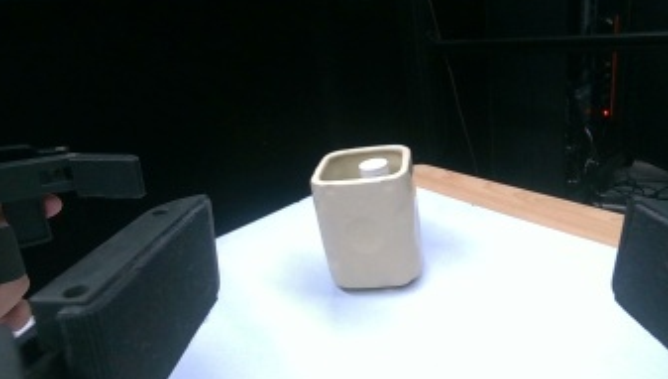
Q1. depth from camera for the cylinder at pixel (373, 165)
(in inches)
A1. I'd estimate 15.1in.

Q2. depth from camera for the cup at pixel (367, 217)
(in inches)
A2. I'd estimate 13.7in.

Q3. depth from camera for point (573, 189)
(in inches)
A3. I'd estimate 64.9in.

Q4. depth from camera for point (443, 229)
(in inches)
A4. I'd estimate 18.3in.

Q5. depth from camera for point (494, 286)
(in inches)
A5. I'd estimate 14.1in.

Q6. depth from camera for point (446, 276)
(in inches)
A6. I'd estimate 15.2in.

